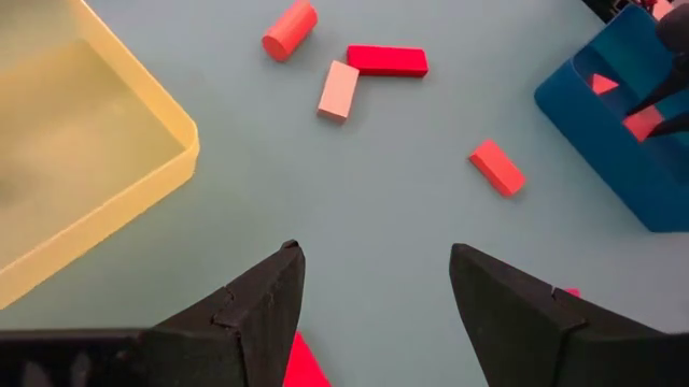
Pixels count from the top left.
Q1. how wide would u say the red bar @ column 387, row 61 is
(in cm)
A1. 3

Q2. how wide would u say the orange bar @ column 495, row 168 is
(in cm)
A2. 4

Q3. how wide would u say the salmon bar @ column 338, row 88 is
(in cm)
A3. 3

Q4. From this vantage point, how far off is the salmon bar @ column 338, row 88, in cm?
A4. 35

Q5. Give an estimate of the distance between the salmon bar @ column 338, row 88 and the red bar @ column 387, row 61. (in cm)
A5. 7

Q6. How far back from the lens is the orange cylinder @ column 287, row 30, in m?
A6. 0.34

